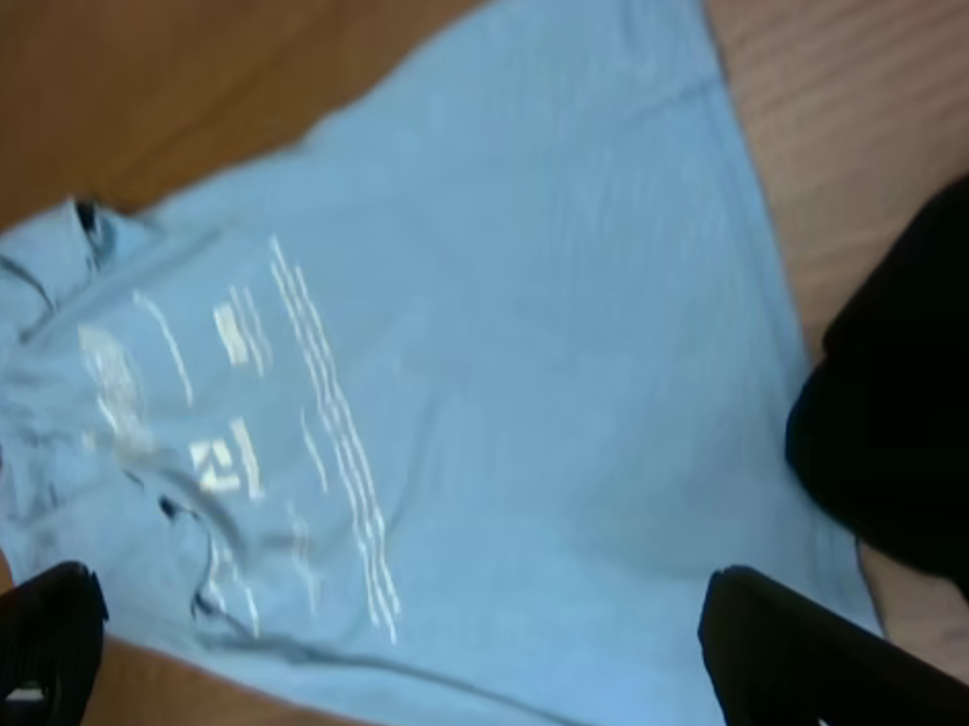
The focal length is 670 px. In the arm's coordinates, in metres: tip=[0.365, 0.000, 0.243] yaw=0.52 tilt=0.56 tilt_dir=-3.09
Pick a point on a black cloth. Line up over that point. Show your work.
Black cloth: pixel (926, 426)
Spot straight below the gripper: (669, 344)
Gap right in the picture ≈ 0.098 m
Gap up in the picture ≈ -0.023 m
Picture right, in the arm's axes = (cos(yaw), sin(yaw)) = (cos(0.52), sin(0.52)) = (0.868, 0.497)
Picture up, in the arm's axes = (-sin(yaw), cos(yaw)) = (-0.497, 0.868)
Move = gap right × picture right + gap up × picture up = 0.098 × (0.868, 0.497) + (-0.023) × (-0.497, 0.868) = (0.096, 0.029) m
New position = tip + move = (0.365, 0.000) + (0.096, 0.029) = (0.461, 0.029) m
Distance to move = √(0.096² + 0.029²) = 0.100 m
Lined up before the move (within 0.02 m)? 0.100 ≥ 0.02, so no
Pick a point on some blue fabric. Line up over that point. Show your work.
Blue fabric: pixel (381, 397)
Spot straight below the gripper: (669, 344)
Gap right in the picture ≈ -0.159 m
Gap up in the picture ≈ -0.047 m
Picture right, in the arm's axes = (cos(yaw), sin(yaw)) = (cos(0.52), sin(0.52)) = (0.868, 0.497)
Picture up, in the arm's axes = (-sin(yaw), cos(yaw)) = (-0.497, 0.868)
Move = gap right × picture right + gap up × picture up = -0.159 × (0.868, 0.497) + (-0.047) × (-0.497, 0.868) = (-0.115, -0.120) m
New position = tip + move = (0.365, 0.000) + (-0.115, -0.120) = (0.250, -0.120) m
Distance to move = √((-0.115)² + (-0.120)²) = 0.166 m
Lined up before the move (within 0.02 m)? 0.166 ≥ 0.02, so no
